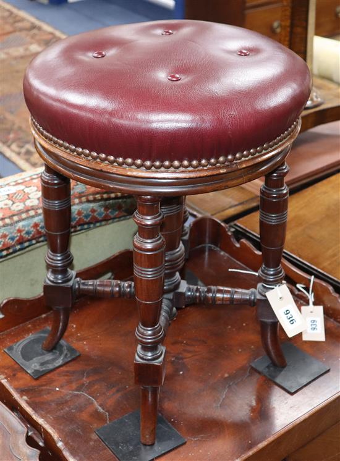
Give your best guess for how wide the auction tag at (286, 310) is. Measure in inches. 1.3
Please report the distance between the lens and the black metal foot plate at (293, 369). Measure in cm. 162.2
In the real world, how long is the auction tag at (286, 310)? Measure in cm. 7.6
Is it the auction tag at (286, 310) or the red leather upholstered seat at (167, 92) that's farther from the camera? auction tag
